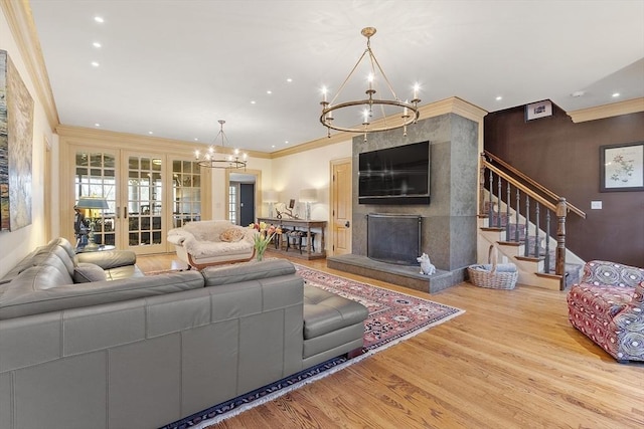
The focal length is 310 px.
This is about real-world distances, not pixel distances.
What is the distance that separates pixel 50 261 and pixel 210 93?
2912 mm

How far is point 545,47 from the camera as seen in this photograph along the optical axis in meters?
2.97

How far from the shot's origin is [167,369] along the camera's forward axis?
4.95ft

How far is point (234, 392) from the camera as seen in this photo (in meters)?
1.74

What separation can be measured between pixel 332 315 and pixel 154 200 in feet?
20.9

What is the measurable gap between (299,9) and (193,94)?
2.46 meters

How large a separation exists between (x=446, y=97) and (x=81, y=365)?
4.72 meters

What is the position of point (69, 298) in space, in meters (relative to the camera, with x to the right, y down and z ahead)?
(-1.09, 0.36, 1.33)

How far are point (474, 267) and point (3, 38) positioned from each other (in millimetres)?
5595

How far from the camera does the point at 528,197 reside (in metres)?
5.11

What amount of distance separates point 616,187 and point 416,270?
3.31 metres

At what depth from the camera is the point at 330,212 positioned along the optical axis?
22.5 feet

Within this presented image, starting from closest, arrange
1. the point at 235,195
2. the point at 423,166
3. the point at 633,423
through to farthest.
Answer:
the point at 633,423 → the point at 423,166 → the point at 235,195

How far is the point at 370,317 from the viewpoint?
3.18 metres

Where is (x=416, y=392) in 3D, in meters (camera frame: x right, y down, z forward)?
(0.60, 1.13, 1.96)

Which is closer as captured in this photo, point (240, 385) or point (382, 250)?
point (240, 385)

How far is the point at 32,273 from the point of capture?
1.73 metres

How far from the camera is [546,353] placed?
247 centimetres

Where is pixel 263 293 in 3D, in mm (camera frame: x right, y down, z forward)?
(-344, 465, 1801)

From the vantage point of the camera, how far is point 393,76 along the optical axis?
3.64 meters

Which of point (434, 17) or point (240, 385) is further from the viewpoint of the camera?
point (434, 17)

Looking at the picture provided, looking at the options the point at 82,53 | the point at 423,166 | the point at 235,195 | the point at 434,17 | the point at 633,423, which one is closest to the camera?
the point at 633,423

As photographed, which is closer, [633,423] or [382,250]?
[633,423]
